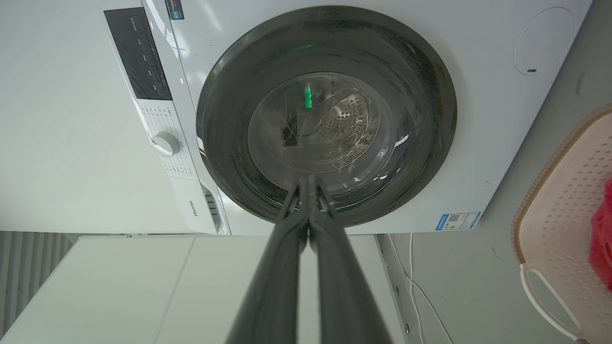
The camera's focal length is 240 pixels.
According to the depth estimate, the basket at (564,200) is 36.6 centimetres from the camera.
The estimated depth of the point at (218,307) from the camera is 111.5 centimetres.
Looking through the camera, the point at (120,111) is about 51.0 centimetres away.
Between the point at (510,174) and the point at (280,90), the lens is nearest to the point at (280,90).
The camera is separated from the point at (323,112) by 48.1 centimetres.
